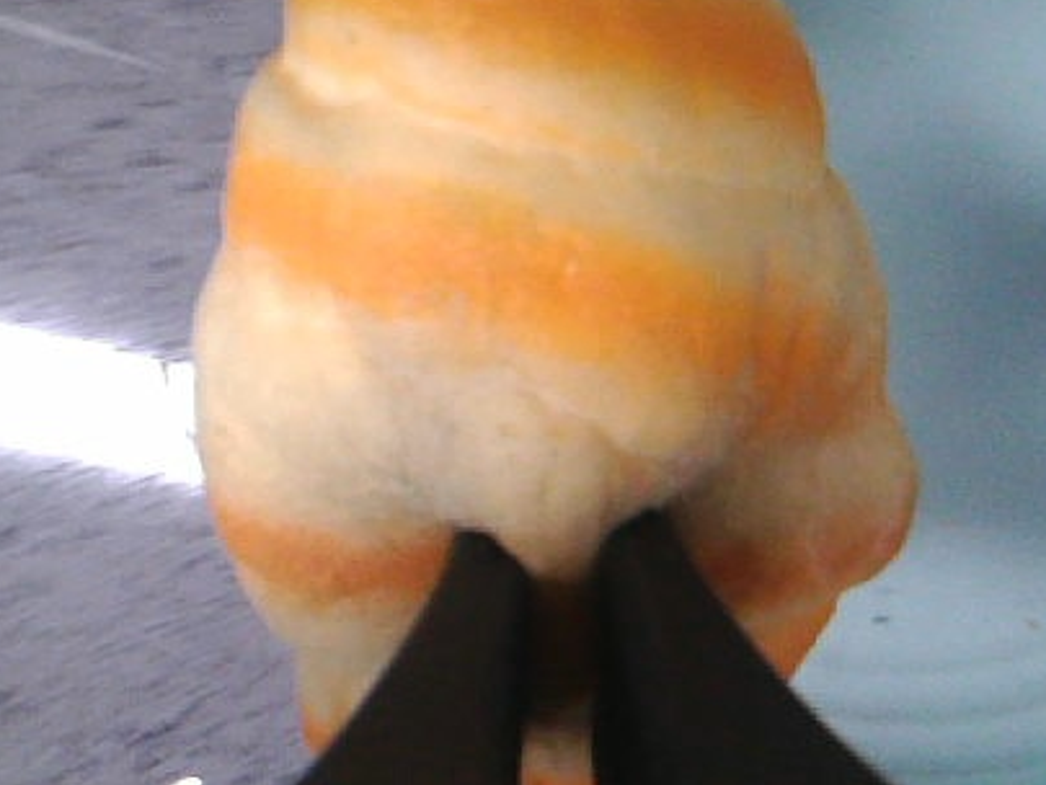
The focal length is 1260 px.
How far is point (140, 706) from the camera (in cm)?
22.4
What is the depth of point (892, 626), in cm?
23.6
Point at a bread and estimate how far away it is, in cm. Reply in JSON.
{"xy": [543, 280], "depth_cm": 10.1}
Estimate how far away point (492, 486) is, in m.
0.103
